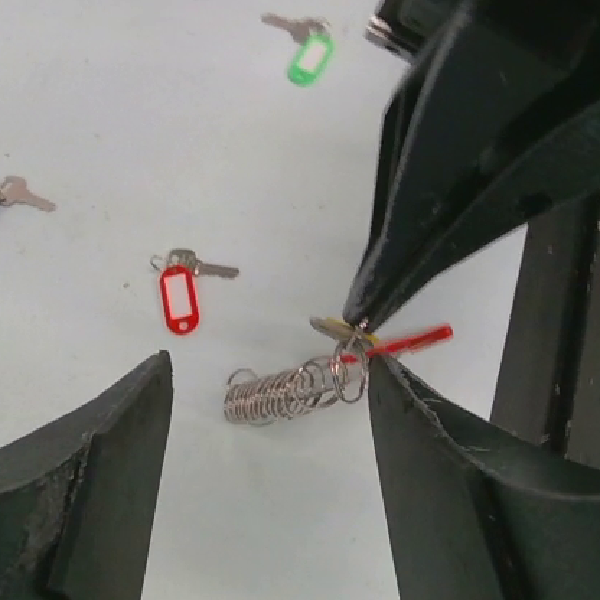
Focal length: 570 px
> If a plate must go to the left of both the silver key located at (303, 28) and the red-tagged key located at (178, 287) in the image, which one must it go beside, the silver key located at (303, 28) or the red-tagged key located at (178, 287)?
(a) the silver key
(b) the red-tagged key
b
> A point further along the ray from the red-tagged key located at (178, 287) past the silver key located at (303, 28) lies on which side of the silver key located at (303, 28), right or left?
(a) right
(b) left
a
